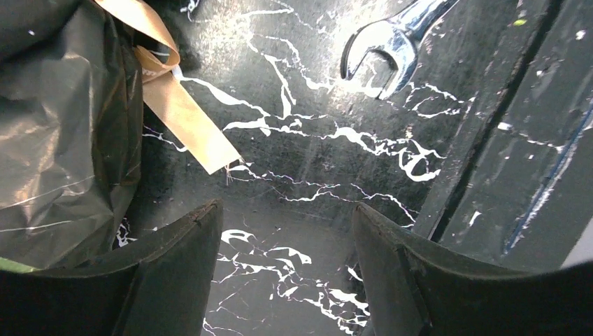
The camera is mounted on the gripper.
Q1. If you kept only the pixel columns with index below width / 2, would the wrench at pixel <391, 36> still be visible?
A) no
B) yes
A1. A

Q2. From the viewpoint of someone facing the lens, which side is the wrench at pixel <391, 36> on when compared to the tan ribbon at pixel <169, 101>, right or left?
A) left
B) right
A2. A

